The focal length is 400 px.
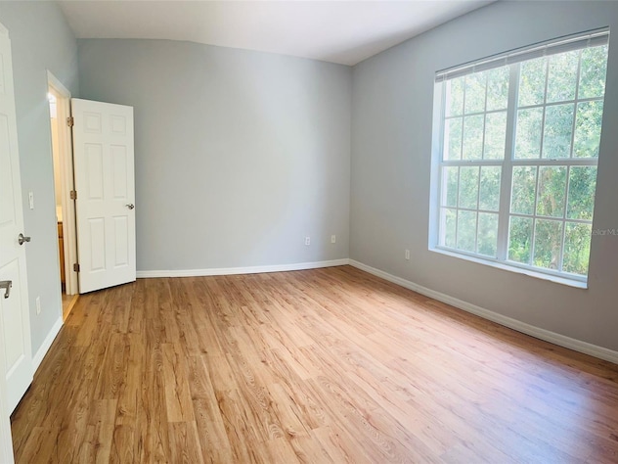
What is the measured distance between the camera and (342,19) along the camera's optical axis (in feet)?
12.3

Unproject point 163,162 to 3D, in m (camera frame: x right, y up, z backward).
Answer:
(-1.71, 0.81, -4.66)

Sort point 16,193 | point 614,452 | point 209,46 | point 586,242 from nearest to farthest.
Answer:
point 614,452 < point 16,193 < point 586,242 < point 209,46

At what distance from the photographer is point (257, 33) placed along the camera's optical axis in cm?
422

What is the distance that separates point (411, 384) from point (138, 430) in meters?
1.53

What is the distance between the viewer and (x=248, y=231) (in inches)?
200

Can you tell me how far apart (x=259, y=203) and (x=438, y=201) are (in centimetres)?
221

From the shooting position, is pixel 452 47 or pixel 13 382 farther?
pixel 452 47

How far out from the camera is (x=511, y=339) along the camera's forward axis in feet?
10.0

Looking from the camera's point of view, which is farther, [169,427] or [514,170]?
[514,170]

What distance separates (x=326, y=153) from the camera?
5.37 metres

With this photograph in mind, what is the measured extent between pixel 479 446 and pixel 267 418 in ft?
3.40

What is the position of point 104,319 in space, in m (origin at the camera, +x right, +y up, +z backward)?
(-1.77, -0.76, -3.41)

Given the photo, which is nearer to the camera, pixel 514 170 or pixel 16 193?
pixel 16 193

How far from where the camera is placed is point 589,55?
9.17 ft

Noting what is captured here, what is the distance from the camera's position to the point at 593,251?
2743mm

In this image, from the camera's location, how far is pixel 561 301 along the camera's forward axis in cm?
293

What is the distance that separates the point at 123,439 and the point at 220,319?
5.32 feet

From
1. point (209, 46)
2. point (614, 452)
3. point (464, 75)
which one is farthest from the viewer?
point (209, 46)

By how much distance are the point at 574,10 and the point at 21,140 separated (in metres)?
3.81

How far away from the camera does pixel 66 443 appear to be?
1822 mm

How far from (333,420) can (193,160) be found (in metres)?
3.62

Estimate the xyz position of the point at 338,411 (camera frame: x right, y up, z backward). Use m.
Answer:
(0.16, -0.96, -2.12)
